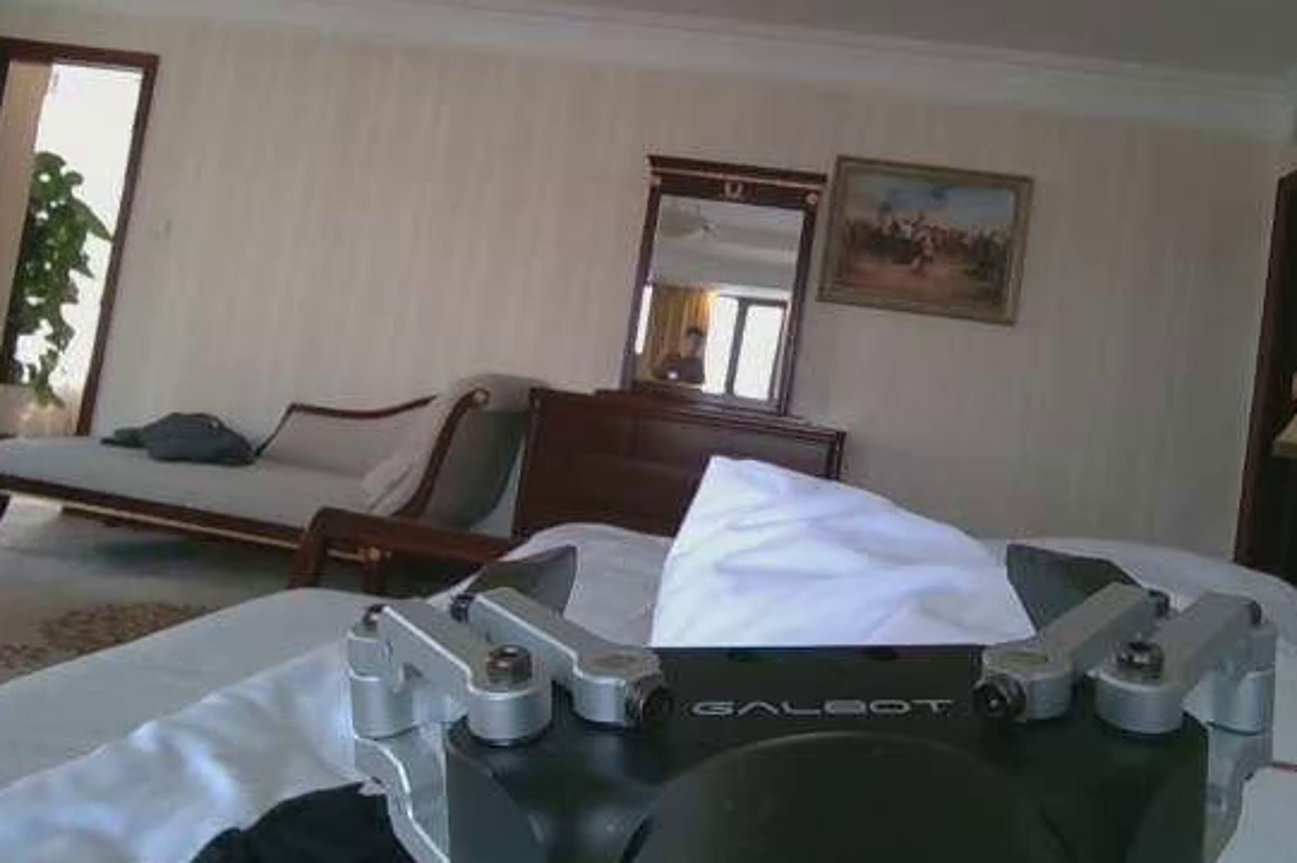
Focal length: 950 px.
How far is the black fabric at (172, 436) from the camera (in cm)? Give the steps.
Physical size ≈ 52.7 cm
Edge pixels: (111, 433), (245, 440)
Size in pixels = √((245 − 111)² + (440 − 433)²) = 134 px
Distance = focal length × physical size ÷ size in pixels = 950 × 52.7 ÷ 134 = 373.6 cm
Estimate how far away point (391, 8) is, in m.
4.07
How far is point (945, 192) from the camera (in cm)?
378.1
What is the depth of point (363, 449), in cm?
381.3
